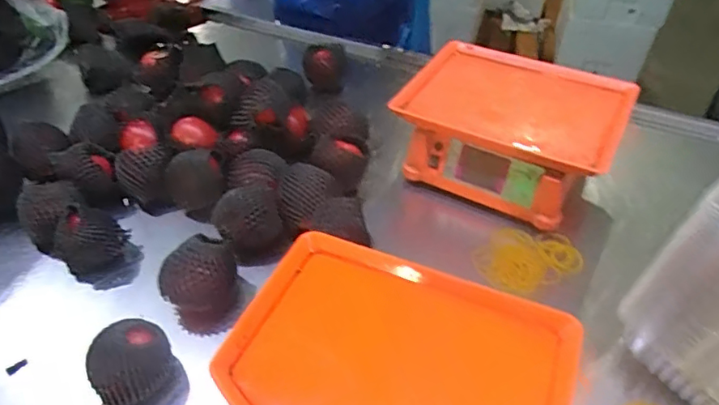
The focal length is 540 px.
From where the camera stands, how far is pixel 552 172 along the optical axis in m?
0.71

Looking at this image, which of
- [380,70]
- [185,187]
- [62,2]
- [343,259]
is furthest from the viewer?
[62,2]

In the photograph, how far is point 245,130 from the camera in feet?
2.65

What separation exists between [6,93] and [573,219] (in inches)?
46.43

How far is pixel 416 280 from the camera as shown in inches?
21.58

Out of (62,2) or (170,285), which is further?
(62,2)

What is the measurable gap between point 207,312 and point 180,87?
0.37 metres

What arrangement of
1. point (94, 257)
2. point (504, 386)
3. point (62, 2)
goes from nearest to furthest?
1. point (504, 386)
2. point (94, 257)
3. point (62, 2)

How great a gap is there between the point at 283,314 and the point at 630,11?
2277mm

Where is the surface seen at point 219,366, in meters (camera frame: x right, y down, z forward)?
(-0.120, 0.141, 0.464)

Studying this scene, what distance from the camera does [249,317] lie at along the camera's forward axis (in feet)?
1.65

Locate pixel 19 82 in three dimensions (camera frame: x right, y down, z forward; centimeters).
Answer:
(-72.8, -25.8, 116.1)

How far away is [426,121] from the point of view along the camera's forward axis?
0.80 metres

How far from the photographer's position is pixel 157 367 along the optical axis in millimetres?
557

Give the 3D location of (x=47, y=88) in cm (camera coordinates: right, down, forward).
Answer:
(-67.5, -24.6, 117.1)

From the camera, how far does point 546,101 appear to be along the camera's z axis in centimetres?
83.0

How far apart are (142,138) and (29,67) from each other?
0.53m

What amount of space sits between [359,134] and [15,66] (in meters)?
0.82

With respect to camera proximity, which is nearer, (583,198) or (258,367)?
(258,367)

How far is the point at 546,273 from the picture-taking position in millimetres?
694

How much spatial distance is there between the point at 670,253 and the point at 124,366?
539 mm

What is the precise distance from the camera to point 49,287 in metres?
0.70

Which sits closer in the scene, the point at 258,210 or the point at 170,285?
the point at 170,285
